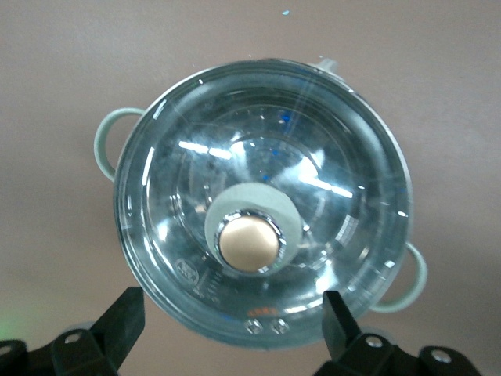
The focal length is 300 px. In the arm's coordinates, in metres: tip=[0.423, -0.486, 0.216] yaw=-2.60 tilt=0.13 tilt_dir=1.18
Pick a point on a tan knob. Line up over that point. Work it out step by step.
Tan knob: at (249, 246)
Spot straight below the gripper: (262, 212)
Gap right in the image ≈ 0.006 m, after correcting for the viewing angle (in raw pixels, the point is left of the landing spot)
Gap up in the image ≈ 0.026 m, after correcting for the viewing angle (in raw pixels, the point is below the landing spot)
Image right, in the arm's axes = (cos(yaw), sin(yaw)) = (cos(-2.60), sin(-2.60)) = (-0.857, -0.516)
Image up, in the arm's axes = (-sin(yaw), cos(yaw)) = (0.516, -0.857)
Move = gap right × image right + gap up × image up = 0.006 × (-0.857, -0.516) + 0.026 × (0.516, -0.857) = (0.008, -0.025) m
Target = tip + move = (0.423, -0.486) + (0.008, -0.025) = (0.431, -0.511) m
Distance to move = √(0.008² + (-0.025)²) = 0.026 m
Lined up before moving (within 0.02 m)? 0.026 ≥ 0.02, so no
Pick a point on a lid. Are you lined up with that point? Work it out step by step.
Lid: at (263, 186)
Spot straight below the gripper: (262, 212)
Gap right in the image ≈ 0.013 m
Gap up in the image ≈ 0.059 m
Image right, in the arm's axes = (cos(yaw), sin(yaw)) = (cos(-2.60), sin(-2.60)) = (-0.857, -0.516)
Image up, in the arm's axes = (-sin(yaw), cos(yaw)) = (0.516, -0.857)
Move = gap right × image right + gap up × image up = 0.013 × (-0.857, -0.516) + 0.059 × (0.516, -0.857) = (0.019, -0.057) m
Target = tip + move = (0.423, -0.486) + (0.019, -0.057) = (0.442, -0.543) m
Distance to move = √(0.019² + (-0.057)²) = 0.060 m
Lined up (within 0.02 m)? 0.060 ≥ 0.02, so no
